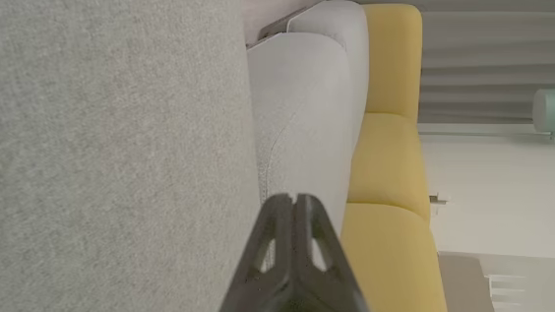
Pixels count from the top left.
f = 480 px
point 113,107 camera distance = 18.4 centimetres
depth reading for point 442,18 = 354.4 centimetres
estimated depth of point 223,11 = 31.5 centimetres
point 133,187 camera distance = 19.8 centimetres
point 515,190 depth estimate = 258.2 centimetres
